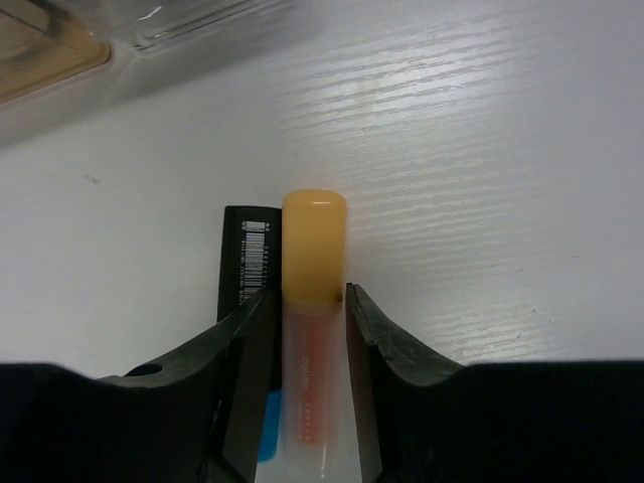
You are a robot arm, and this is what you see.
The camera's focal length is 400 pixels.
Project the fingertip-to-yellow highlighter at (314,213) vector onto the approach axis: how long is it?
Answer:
1.8 cm
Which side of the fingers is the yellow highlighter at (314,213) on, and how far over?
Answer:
right 0.2 cm
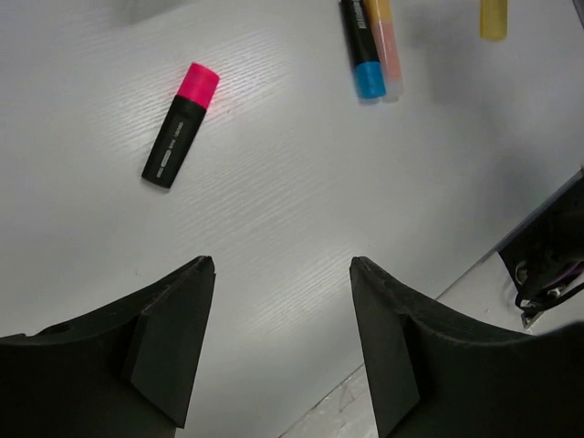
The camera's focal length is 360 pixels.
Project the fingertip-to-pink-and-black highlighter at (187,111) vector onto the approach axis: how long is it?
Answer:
17.0 cm
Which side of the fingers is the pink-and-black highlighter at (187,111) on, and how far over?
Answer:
left 8.0 cm
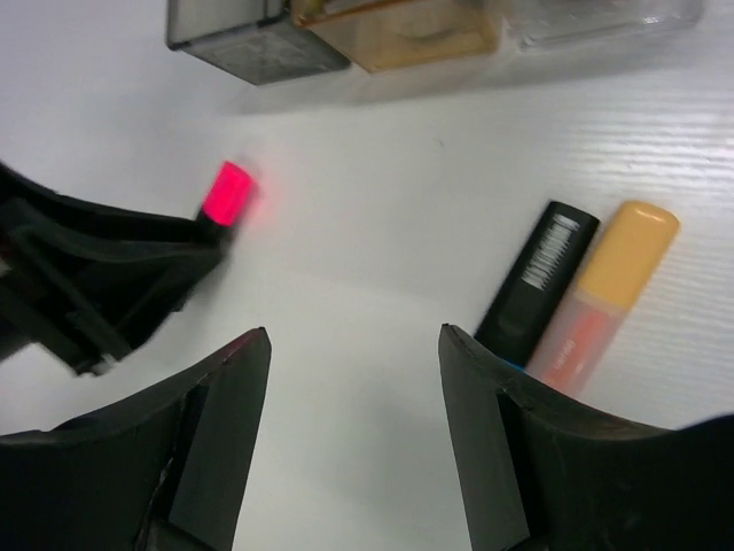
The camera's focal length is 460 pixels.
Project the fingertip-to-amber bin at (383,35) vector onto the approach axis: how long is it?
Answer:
13.8 cm
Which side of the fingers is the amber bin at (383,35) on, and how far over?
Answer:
right 1.2 cm
